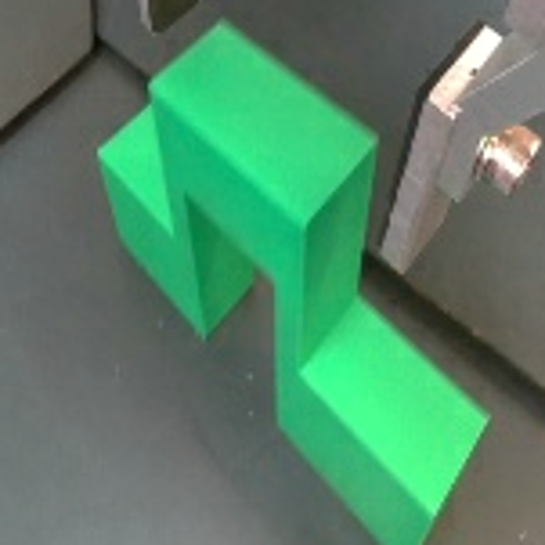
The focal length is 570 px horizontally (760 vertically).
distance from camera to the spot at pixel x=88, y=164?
Looks like 287 mm.
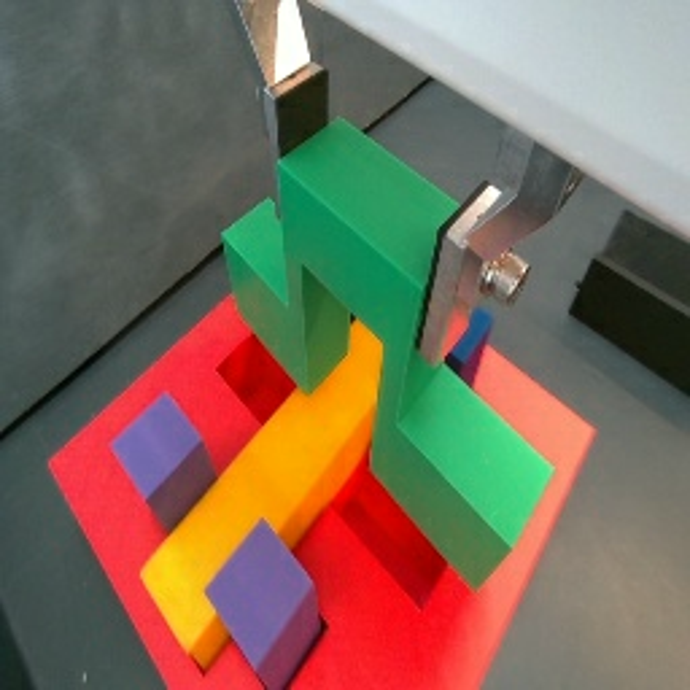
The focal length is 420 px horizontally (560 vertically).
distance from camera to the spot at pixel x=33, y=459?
Looks like 308 mm.
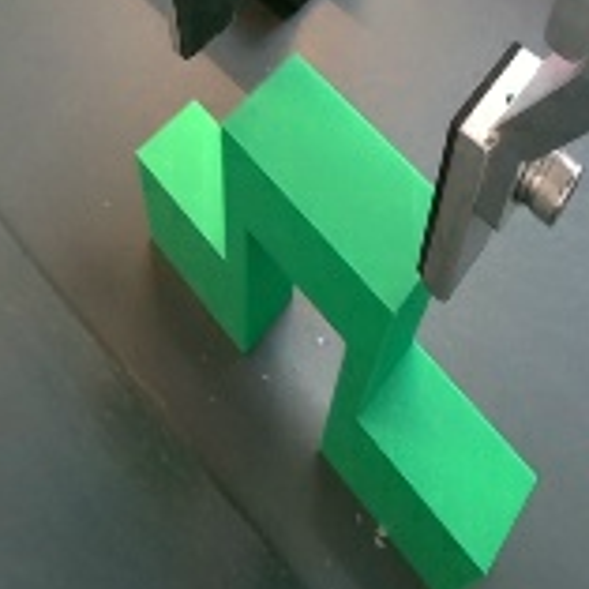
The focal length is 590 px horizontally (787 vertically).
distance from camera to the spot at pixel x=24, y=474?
Looks like 169 mm.
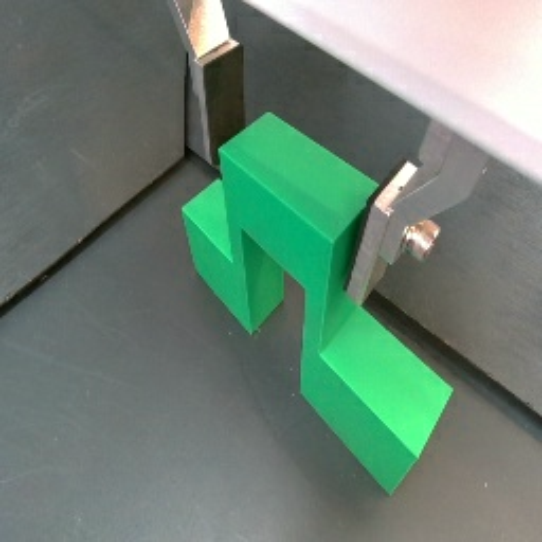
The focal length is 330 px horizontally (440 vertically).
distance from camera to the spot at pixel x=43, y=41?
Looks like 241 mm.
